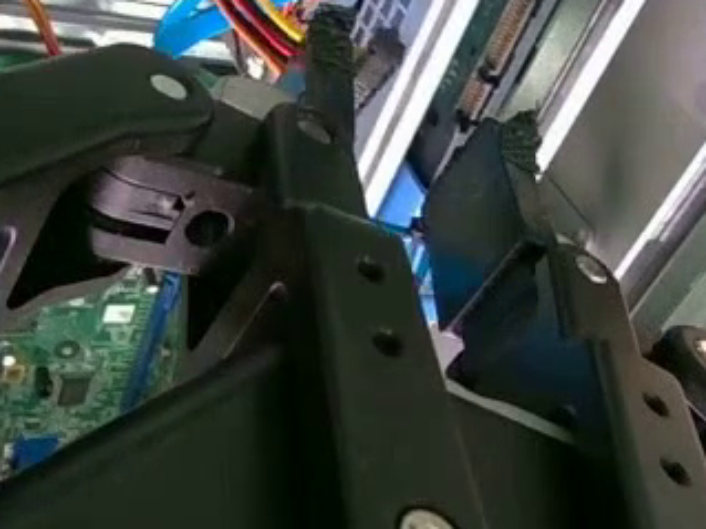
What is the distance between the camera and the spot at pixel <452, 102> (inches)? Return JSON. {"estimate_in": 8.2}
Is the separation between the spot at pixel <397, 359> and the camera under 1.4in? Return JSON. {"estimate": false}
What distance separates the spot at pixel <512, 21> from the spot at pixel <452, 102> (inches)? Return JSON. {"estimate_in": 1.0}
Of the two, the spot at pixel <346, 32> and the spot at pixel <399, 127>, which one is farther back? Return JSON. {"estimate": "spot at pixel <399, 127>"}
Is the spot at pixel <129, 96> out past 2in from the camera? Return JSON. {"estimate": true}
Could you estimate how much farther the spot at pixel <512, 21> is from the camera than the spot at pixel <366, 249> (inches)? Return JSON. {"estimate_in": 4.0}
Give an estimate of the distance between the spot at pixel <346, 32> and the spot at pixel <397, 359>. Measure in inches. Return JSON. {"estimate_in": 3.3}
